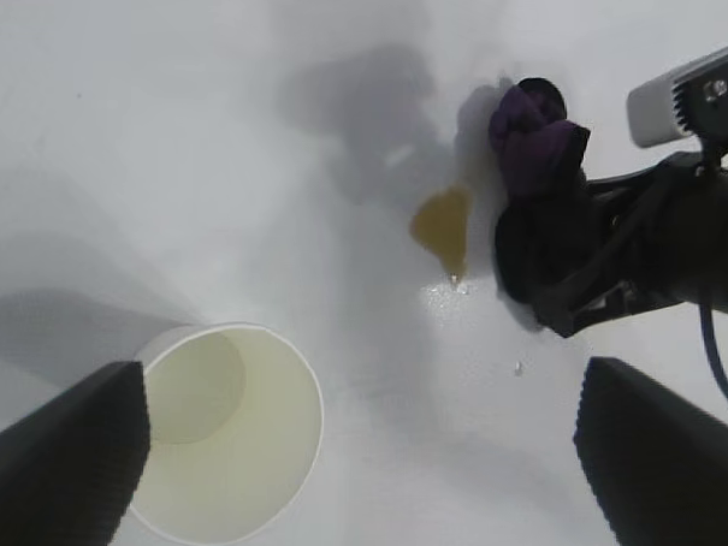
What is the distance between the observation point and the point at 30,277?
0.882 feet

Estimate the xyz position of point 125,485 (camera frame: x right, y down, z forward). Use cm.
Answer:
(-4.3, 3.8, 11.4)

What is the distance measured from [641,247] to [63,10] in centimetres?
27.4

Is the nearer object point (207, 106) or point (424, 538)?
point (207, 106)

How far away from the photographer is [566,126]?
0.313 m

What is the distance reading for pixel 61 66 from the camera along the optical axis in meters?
0.270

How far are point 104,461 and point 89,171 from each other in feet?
0.665

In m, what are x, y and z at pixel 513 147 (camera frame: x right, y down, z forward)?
(0.081, -0.069, 0.337)

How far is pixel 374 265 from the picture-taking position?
0.339 m

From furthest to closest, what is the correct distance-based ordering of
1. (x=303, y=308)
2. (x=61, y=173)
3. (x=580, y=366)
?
(x=580, y=366) > (x=303, y=308) > (x=61, y=173)

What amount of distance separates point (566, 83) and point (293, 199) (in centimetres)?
18.3

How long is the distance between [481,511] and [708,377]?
0.646 feet

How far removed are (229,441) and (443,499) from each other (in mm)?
141

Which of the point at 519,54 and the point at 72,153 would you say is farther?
the point at 519,54

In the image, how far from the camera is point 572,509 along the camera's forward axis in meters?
0.399

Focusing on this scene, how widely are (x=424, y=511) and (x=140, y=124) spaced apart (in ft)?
0.836

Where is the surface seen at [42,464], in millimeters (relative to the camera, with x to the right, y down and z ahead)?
(-44, 26, 88)

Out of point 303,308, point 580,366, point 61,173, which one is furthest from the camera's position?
point 580,366

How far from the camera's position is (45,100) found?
268mm

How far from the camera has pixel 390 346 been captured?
34.4cm

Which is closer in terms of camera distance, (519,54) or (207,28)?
(207,28)

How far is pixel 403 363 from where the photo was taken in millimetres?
347

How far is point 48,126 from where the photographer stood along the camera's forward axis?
269 mm
